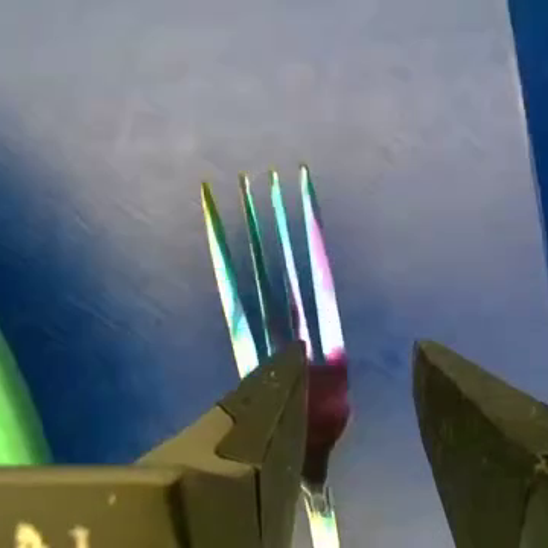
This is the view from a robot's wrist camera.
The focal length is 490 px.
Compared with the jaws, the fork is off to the left.
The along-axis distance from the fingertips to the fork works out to 0.7 in.
